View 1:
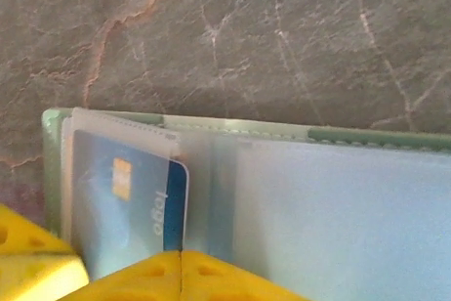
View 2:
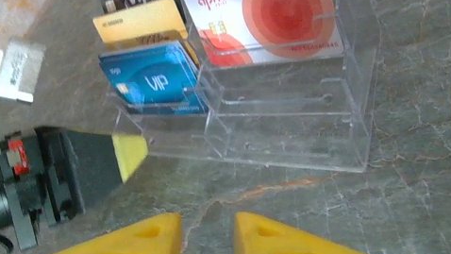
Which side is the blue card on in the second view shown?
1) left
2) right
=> 1) left
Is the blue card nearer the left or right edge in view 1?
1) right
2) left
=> 2) left
